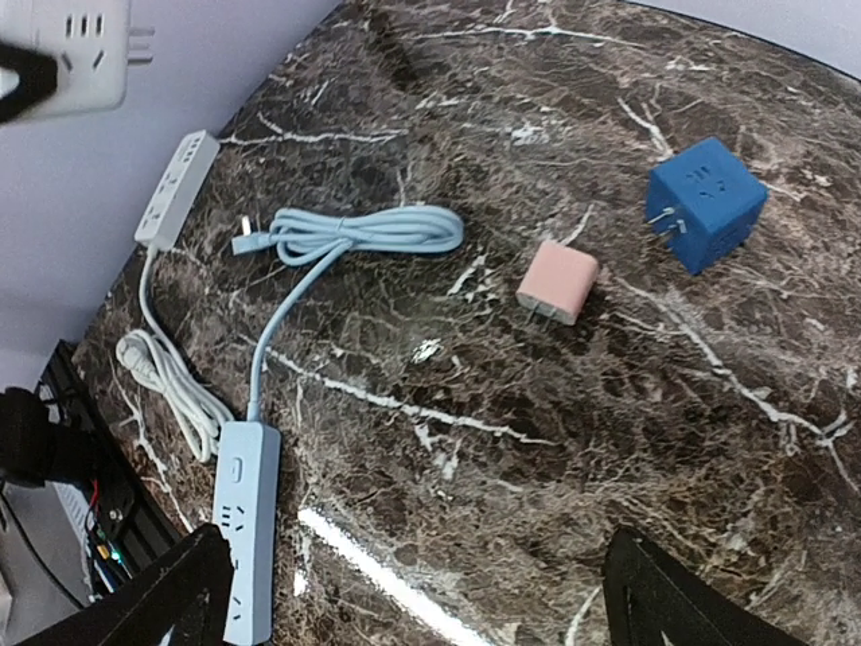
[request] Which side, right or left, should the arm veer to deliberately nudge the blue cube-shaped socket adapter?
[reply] Right
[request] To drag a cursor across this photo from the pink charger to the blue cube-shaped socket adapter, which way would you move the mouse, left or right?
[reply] Right
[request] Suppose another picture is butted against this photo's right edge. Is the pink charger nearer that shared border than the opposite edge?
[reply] Yes
